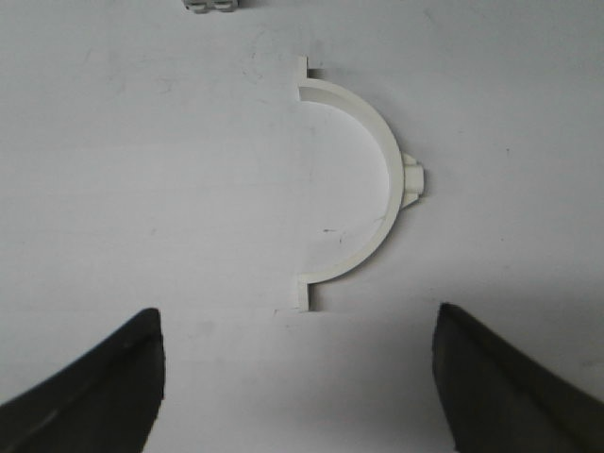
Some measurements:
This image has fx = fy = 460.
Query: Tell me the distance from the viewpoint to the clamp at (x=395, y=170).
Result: 27.7 centimeters
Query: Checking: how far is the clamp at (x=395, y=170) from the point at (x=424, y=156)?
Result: 2.7 centimeters
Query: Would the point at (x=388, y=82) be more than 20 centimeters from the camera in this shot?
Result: Yes
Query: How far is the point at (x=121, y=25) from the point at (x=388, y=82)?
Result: 18.5 centimeters
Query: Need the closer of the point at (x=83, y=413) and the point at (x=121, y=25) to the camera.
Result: The point at (x=83, y=413)
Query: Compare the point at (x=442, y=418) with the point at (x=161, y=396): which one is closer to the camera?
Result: The point at (x=161, y=396)
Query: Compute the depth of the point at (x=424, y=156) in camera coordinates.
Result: 29.0 centimeters
